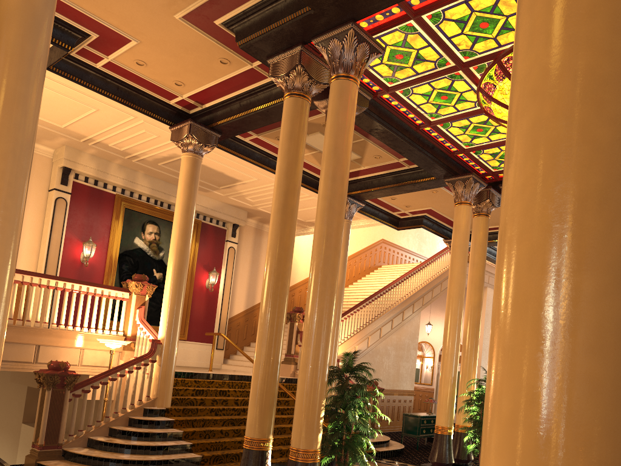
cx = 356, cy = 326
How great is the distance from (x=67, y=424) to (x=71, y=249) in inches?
163

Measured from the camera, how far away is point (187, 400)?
378 inches

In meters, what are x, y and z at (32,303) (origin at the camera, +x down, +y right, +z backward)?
(-0.38, -5.22, -8.61)

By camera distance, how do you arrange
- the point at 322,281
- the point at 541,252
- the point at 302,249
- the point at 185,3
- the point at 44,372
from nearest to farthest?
the point at 541,252 → the point at 322,281 → the point at 185,3 → the point at 44,372 → the point at 302,249

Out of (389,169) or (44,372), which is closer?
(44,372)

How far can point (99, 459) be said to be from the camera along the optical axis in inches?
294

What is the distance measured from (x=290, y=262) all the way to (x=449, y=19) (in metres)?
3.51

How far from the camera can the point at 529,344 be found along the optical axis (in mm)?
1006

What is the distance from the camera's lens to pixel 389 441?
12.3 meters

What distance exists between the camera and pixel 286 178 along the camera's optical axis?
6788mm

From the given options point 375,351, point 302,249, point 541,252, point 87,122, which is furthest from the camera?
point 302,249

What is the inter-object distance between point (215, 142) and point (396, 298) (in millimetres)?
8559

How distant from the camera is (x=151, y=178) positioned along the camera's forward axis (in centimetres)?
1353

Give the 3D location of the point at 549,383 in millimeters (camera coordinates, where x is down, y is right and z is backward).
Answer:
(103, 365, -969)

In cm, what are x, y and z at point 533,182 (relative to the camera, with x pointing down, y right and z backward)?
(-28, 36, -104)

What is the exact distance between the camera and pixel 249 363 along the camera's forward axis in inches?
605

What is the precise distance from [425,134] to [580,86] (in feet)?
29.5

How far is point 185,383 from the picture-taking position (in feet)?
33.6

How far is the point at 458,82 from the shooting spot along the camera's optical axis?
7.75 meters

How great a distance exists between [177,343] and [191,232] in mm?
1987

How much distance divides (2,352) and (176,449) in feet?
15.8

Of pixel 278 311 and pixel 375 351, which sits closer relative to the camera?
pixel 278 311

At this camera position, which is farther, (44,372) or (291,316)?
(291,316)
